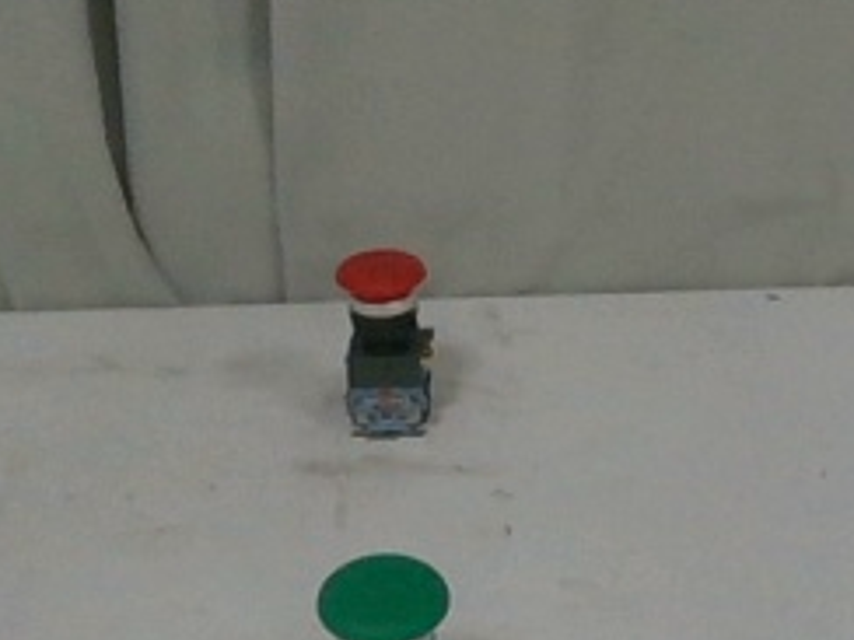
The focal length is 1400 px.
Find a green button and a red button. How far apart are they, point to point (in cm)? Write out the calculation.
Green button: at (379, 603), depth ≈ 39.3 cm
Red button: at (379, 278), depth ≈ 57.7 cm
Gap in the image plane ≈ 10.6 cm
Depth gap = 57.7 − 39.3 = 18.4 cm
Distance = √(gap in the image plane² + depth gap²) = √(10.6² + 18.4²) = 21.2 cm
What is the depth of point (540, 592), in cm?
51.4
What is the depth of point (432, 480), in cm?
57.7
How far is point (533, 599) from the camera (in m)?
0.510
